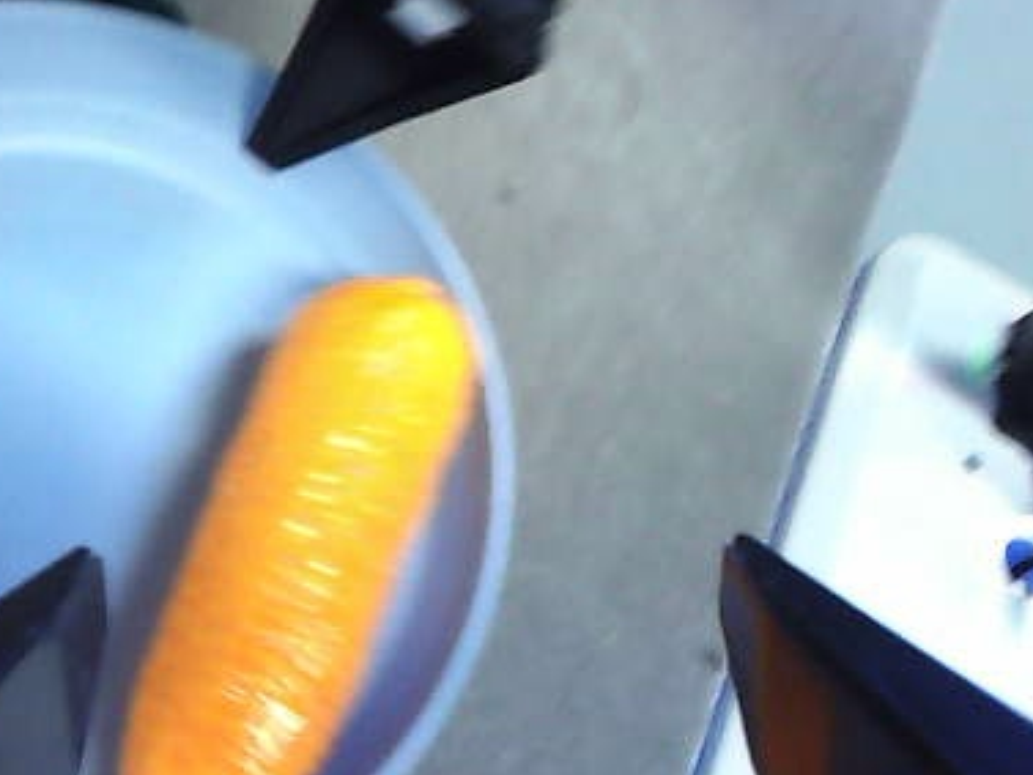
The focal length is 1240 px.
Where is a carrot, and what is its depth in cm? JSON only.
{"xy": [346, 439], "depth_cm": 28.4}
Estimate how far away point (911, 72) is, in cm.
52.3
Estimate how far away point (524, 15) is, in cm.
27.9
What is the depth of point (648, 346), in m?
0.427
